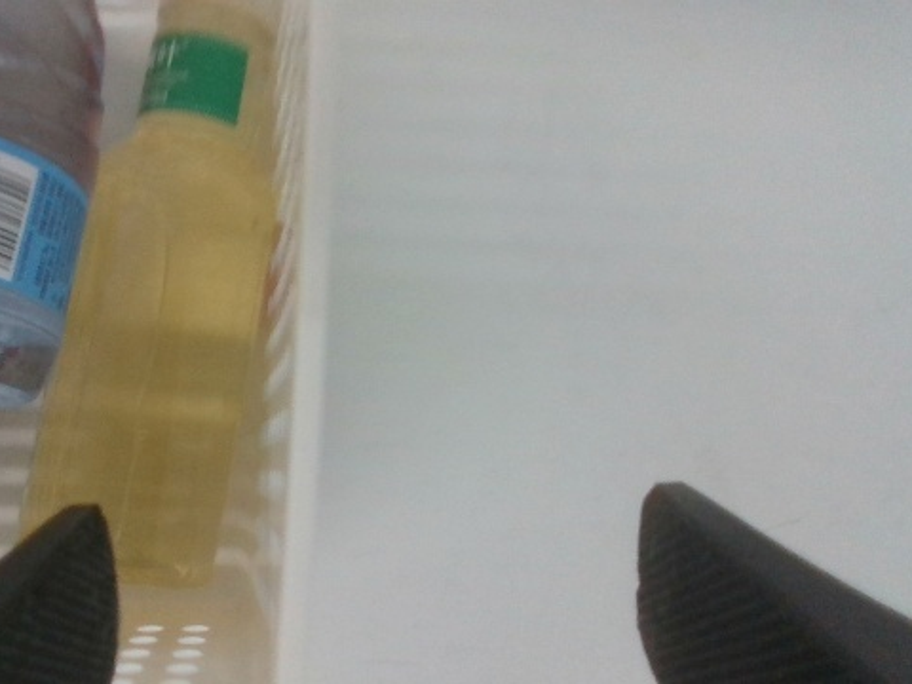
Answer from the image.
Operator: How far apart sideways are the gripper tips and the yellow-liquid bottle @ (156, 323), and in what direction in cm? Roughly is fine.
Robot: The TCP must translate sideways to align with the yellow-liquid bottle @ (156, 323), by 6 centimetres left.
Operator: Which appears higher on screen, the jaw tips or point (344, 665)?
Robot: The jaw tips are higher in the photo.
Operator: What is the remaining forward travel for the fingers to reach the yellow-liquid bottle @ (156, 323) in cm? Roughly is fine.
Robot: In the gripper's forward direction, the gap from the tips to the yellow-liquid bottle @ (156, 323) measures 13 centimetres.
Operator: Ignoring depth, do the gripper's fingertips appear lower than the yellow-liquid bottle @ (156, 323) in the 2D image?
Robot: Yes.
